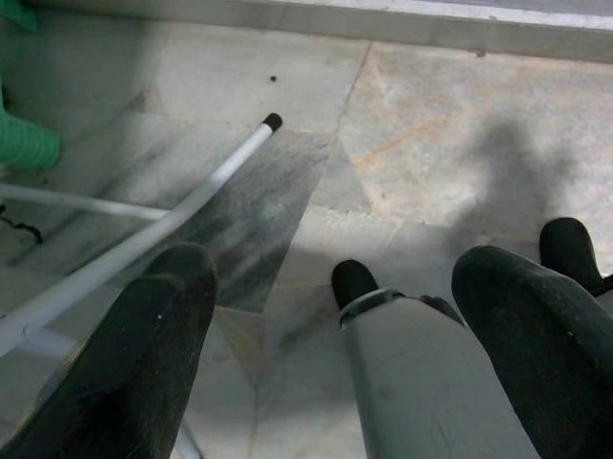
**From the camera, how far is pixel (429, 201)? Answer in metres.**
0.631 m

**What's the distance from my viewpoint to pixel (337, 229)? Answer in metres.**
0.645 m

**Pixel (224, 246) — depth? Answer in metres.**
0.663 m

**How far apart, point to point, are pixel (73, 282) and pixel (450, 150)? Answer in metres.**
0.553 m

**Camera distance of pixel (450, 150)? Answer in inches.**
24.8 in

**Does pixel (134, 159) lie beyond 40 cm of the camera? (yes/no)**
yes

